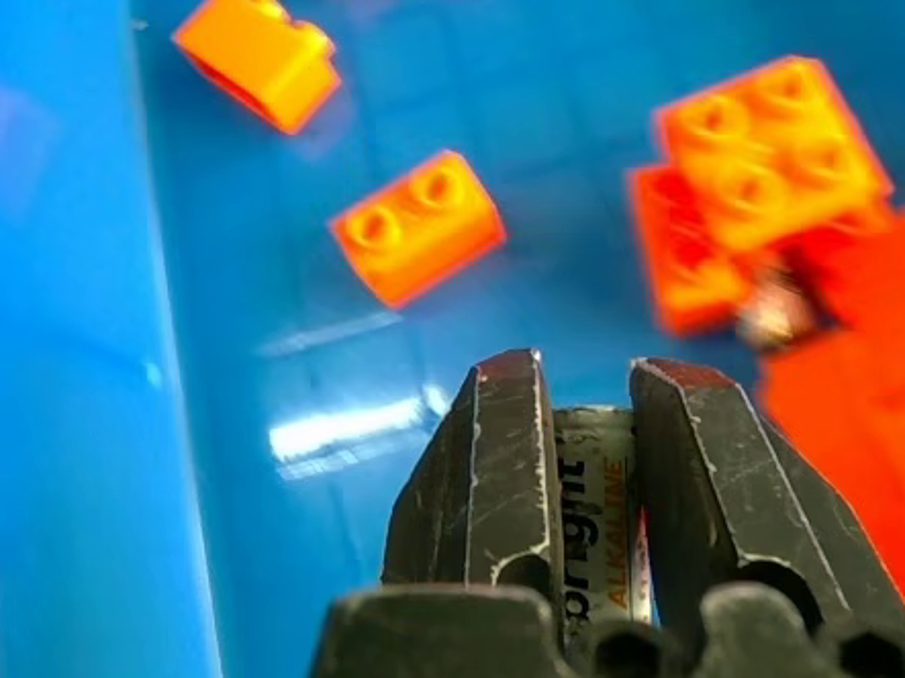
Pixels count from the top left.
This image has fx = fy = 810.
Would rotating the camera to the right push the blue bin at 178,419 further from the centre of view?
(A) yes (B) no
A
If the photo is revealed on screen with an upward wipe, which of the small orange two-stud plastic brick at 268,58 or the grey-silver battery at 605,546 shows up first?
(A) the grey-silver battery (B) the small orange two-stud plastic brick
A
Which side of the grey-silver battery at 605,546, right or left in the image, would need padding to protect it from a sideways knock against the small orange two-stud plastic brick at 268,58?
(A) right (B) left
B
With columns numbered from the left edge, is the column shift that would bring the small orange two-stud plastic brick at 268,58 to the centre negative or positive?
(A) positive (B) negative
A
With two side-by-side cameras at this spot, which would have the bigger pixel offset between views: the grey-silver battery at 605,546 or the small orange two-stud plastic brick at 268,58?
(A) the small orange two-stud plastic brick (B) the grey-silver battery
B
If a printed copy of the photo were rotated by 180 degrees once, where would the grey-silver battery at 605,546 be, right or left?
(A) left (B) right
A
